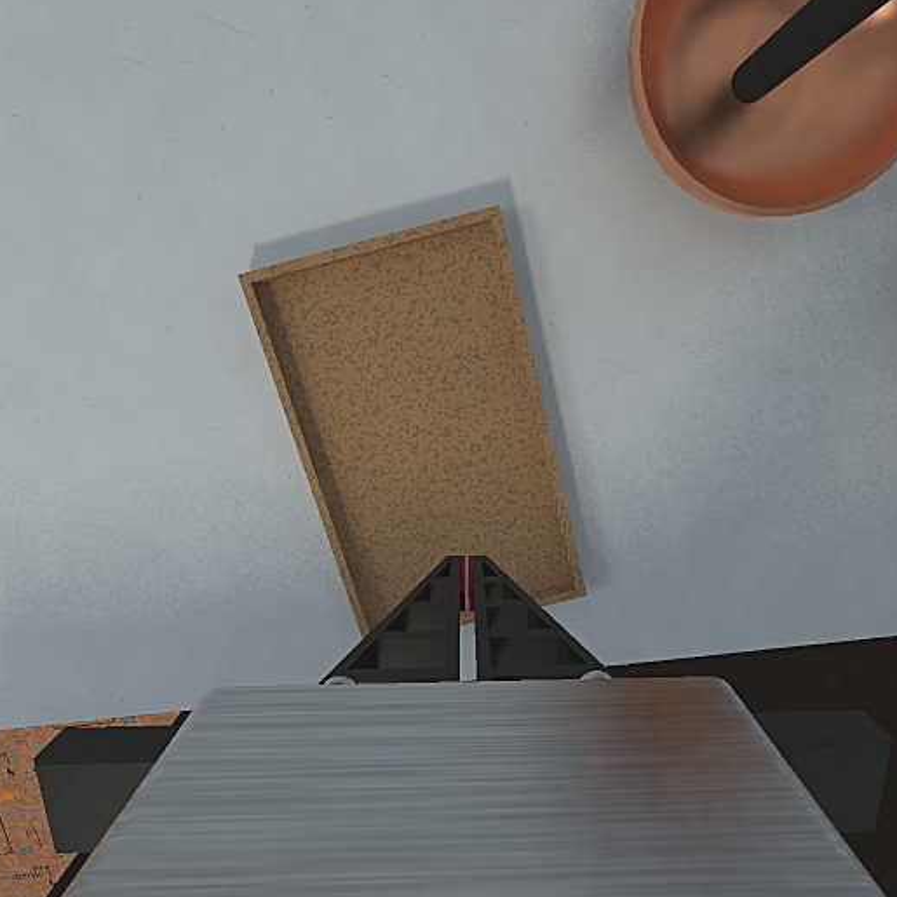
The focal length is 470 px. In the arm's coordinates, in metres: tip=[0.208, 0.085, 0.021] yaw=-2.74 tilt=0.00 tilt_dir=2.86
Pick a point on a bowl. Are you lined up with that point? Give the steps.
Bowl: pixel (814, 110)
Where the gripper would land: (464, 455)
Error right in the image ≈ 0.154 m
Error up in the image ≈ 0.154 m
Image right, in the arm's axes = (cos(yaw), sin(yaw)) = (cos(-2.74), sin(-2.74)) = (-0.920, -0.391)
Image up, in the arm's axes = (-sin(yaw), cos(yaw)) = (0.391, -0.920)
Move = error right × image right + error up × image up = 0.154 × (-0.920, -0.391) + 0.154 × (0.391, -0.920) = (-0.081, -0.202) m
Target = tip + move = (0.208, 0.085) + (-0.081, -0.202) = (0.127, -0.117) m
Distance to move = √((-0.081)² + (-0.202)²) = 0.218 m
Lined up (within 0.02 m)? 0.218 ≥ 0.02, so no
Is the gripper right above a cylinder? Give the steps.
Cylinder: pixel (840, 9)
Where the gripper would land: (464, 455)
Error right in the image ≈ 0.120 m
Error up in the image ≈ 0.160 m
Image right, in the arm's axes = (cos(yaw), sin(yaw)) = (cos(-2.74), sin(-2.74)) = (-0.920, -0.391)
Image up, in the arm's axes = (-sin(yaw), cos(yaw)) = (0.391, -0.920)
Move = error right × image right + error up × image up = 0.120 × (-0.920, -0.391) + 0.160 × (0.391, -0.920) = (-0.048, -0.194) m
Target = tip + move = (0.208, 0.085) + (-0.048, -0.194) = (0.160, -0.109) m
Distance to move = √((-0.048)² + (-0.194)²) = 0.200 m
Lined up (within 0.02 m)? 0.200 ≥ 0.02, so no
